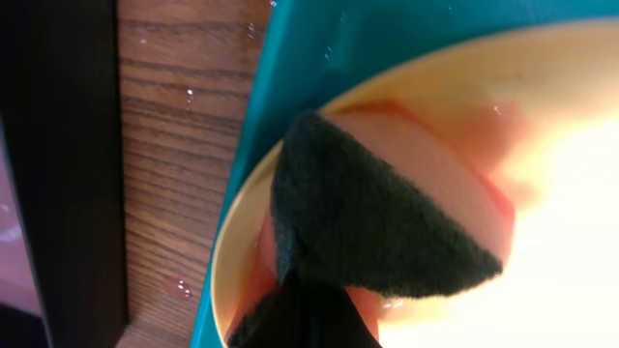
**Question:** how far away is the spot at x=118, y=248 from the camera in this shot
I need it in m. Reply in plain English.
**Answer:** I'd say 0.135 metres.

**Question:** how far away is the spot at x=79, y=311 from the camera in this shot
I need it in m. Reply in plain English.
**Answer:** I'd say 0.118 metres.

**Question:** how far away is the spot at x=76, y=184 from the camera in this shot
I need it in m. Reply in plain English.
**Answer:** I'd say 0.099 metres.

**Question:** how far away is the spot at x=119, y=245 from the camera in this shot
I need it in m. Reply in plain English.
**Answer:** I'd say 0.136 metres.

**Question:** how far away is the spot at x=535, y=29 from the camera in this shot
I need it in m. Reply in plain English.
**Answer:** I'd say 0.069 metres.

